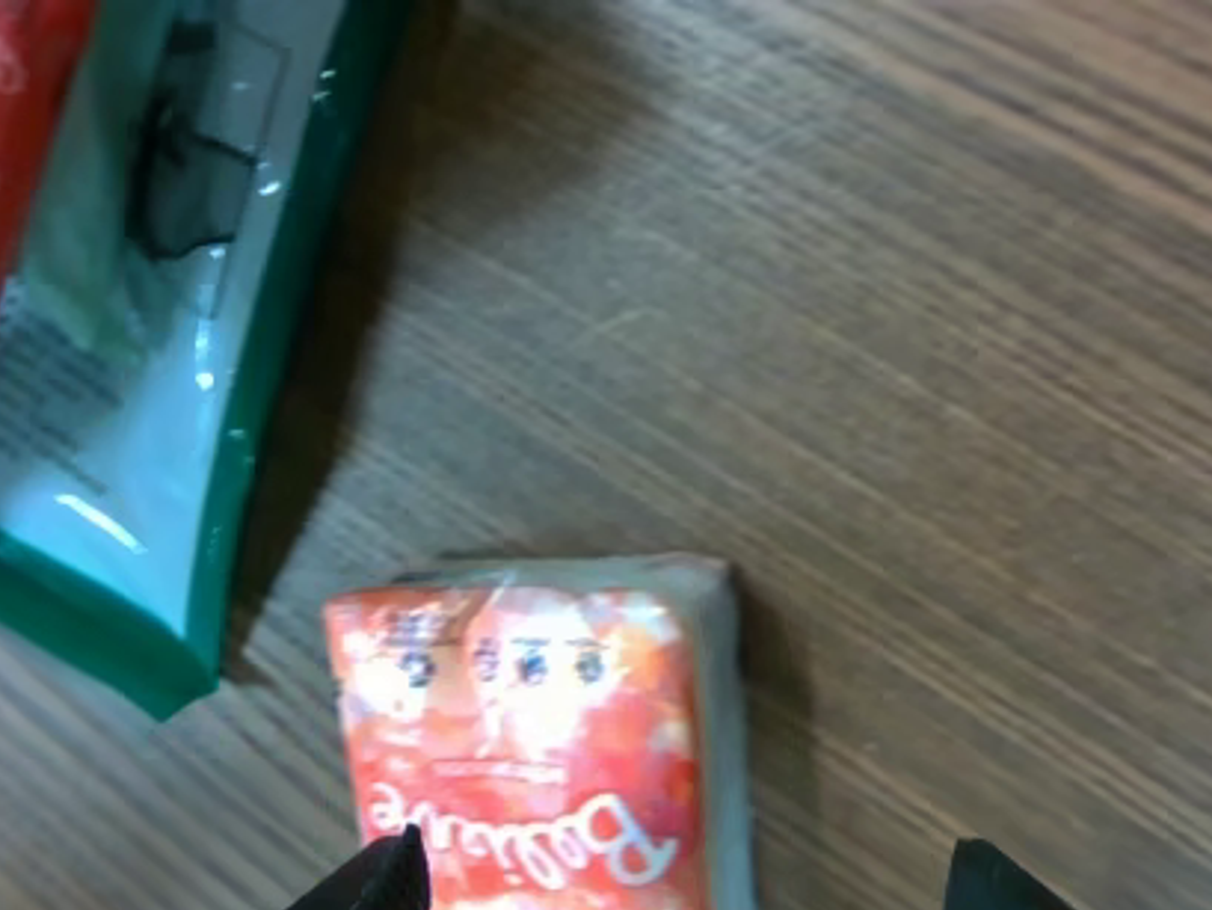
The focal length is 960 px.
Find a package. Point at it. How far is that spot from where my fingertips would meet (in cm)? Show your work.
Where the fingertips would meet: pixel (682, 884), depth ≈ 9.5 cm
Package: pixel (537, 677), depth ≈ 12.0 cm
Ahead = object depth − fingertip depth = 12.0 − 9.5 = 2.5 cm
Right of the fingertips ≈ -1.8 cm
Down from the fingertips ≈ -1.7 cm
Total distance = √(ahead² + right² + down²) = √(2.5² + (-1.8)² + (-1.7)²) = 3.5 cm
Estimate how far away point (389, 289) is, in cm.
14.8
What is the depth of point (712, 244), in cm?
13.1
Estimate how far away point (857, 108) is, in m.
0.12
